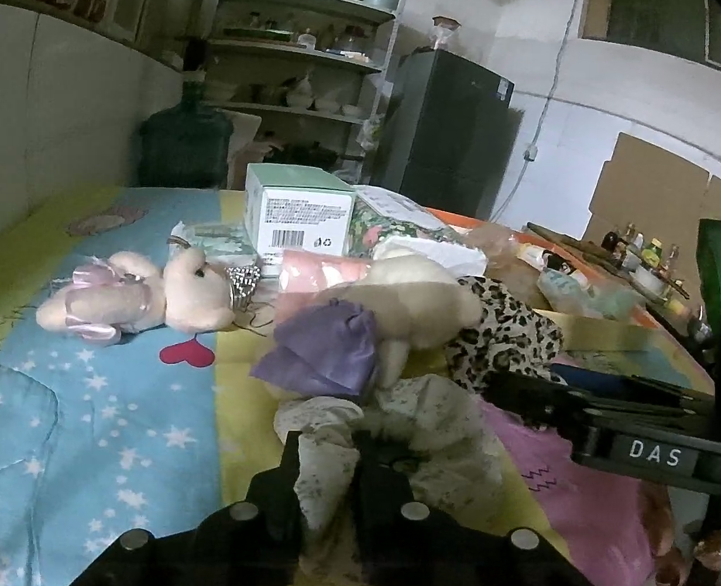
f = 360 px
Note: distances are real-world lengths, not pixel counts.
- Could you work out the distance between point column 220, row 219 and point column 486, row 225?
- 281mm.
- Could you estimate how far point column 390, row 47 is from the camera?
- 1645mm.
- Depth to point column 519, row 463, please.
- 146mm.
- How far does the camera sit from point column 486, row 225?
- 386mm.
- Give me the depth of point column 537, row 194.
- 1905mm.
- i need the depth for point column 81, row 137
- 410mm.
- What's the camera's distance to point column 209, row 271?
- 165mm.
- Q: distance between point column 81, row 137 and point column 519, row 463?
- 679mm.
